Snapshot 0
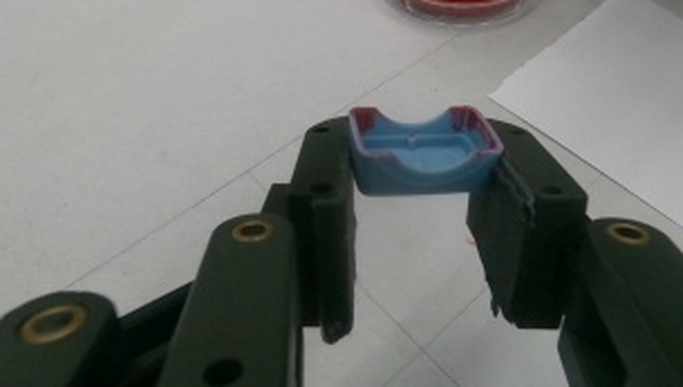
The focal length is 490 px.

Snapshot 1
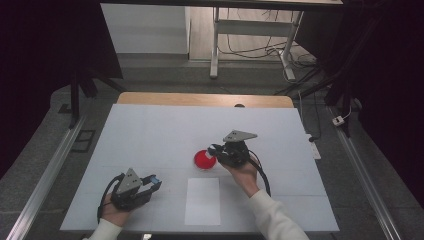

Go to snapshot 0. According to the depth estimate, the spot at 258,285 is 66 mm from the camera.
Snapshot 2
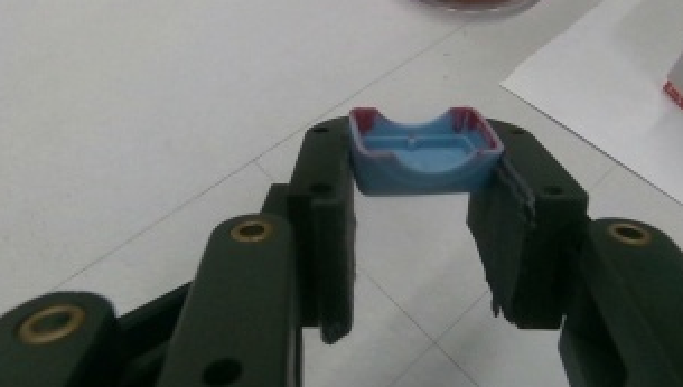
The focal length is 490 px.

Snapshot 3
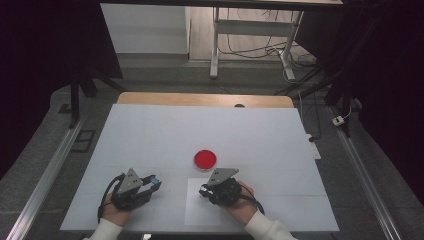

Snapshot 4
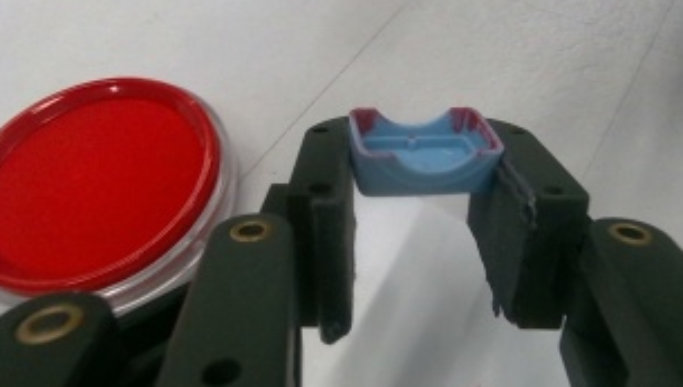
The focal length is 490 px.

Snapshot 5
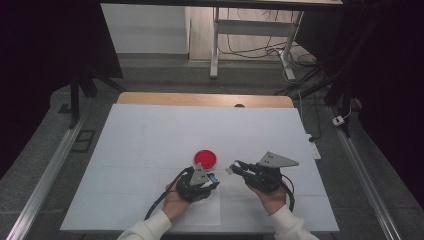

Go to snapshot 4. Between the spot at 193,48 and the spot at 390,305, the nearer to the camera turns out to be the spot at 390,305.
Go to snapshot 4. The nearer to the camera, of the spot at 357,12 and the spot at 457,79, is the spot at 457,79.
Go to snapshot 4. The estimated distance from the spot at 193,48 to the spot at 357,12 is 67 mm.
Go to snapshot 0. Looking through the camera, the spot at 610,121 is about 187 mm away.
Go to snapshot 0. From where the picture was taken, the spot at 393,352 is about 142 mm away.
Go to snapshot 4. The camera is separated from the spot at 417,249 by 138 mm.
